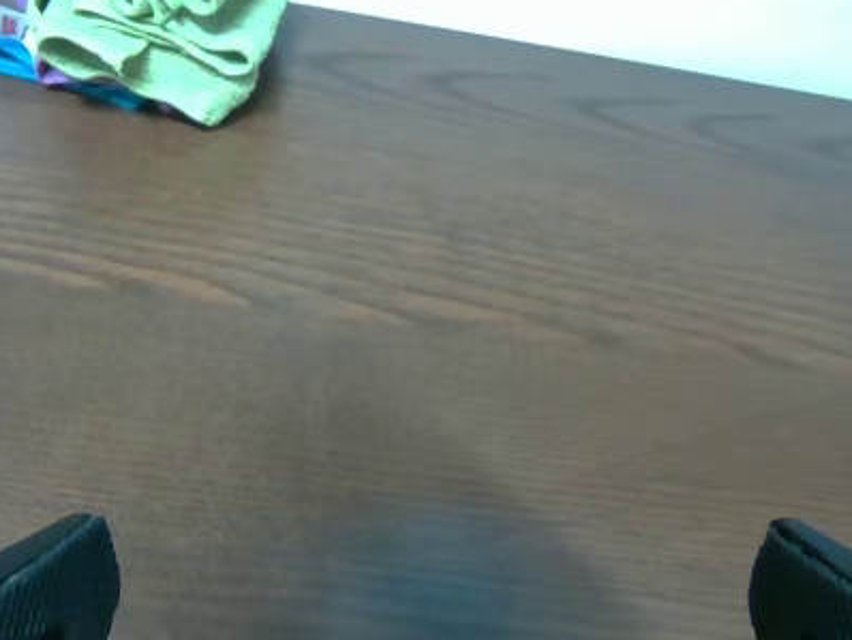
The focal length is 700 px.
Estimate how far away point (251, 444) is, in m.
0.263
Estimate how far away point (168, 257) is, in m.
0.326
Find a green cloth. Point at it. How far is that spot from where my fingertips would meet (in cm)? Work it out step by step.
Where the fingertips would meet: at (421, 553), depth ≈ 9.5 cm
Green cloth: at (159, 3), depth ≈ 36.7 cm
Forward = object depth - fingertip depth = 36.7 - 9.5 = 27.2 cm
Right of the fingertips ≈ -14.2 cm
Down from the fingertips ≈ -19.5 cm
Distance = √(forward² + right² + down²) = √(27.2² + (-14.2)² + (-19.5)²) = 36.4 cm
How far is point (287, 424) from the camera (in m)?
0.272
